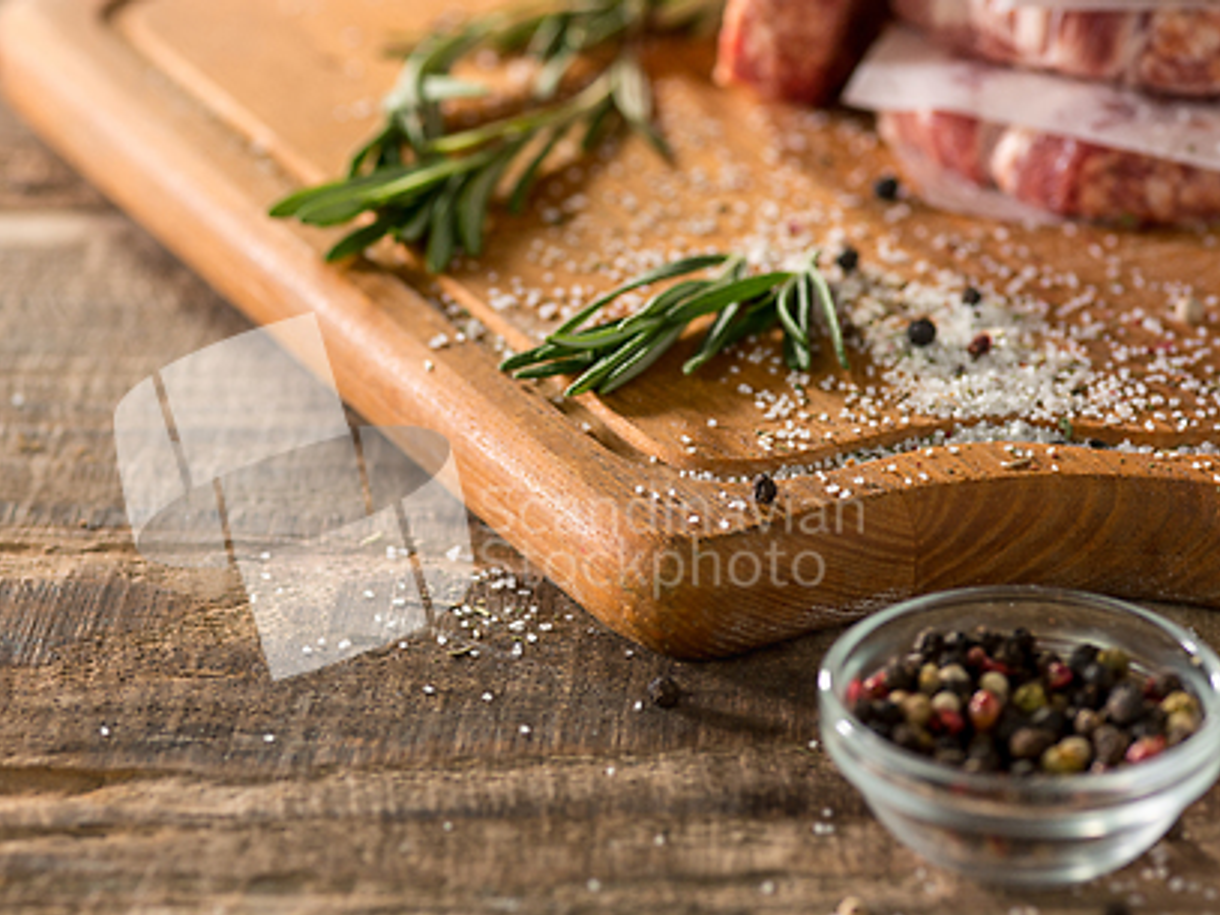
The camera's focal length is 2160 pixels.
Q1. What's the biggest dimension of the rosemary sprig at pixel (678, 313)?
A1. ~60 millimeters.

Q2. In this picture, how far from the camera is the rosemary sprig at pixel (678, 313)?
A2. ~383 millimeters.

